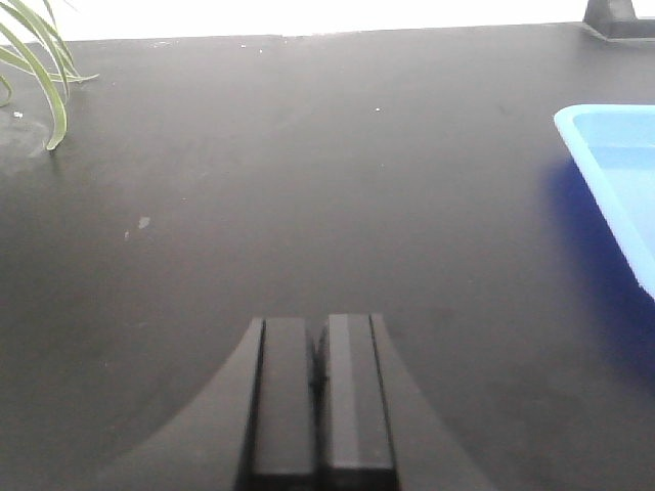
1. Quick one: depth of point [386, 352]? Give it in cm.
9.8 cm, roughly.
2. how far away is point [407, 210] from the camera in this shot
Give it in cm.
About 38.0 cm.
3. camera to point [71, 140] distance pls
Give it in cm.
Looks like 50.1 cm.
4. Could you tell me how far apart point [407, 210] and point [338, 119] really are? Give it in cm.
Roughly 17.1 cm in a straight line.
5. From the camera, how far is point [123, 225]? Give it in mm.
I'd say 382 mm.
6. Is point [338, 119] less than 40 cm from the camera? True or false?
False
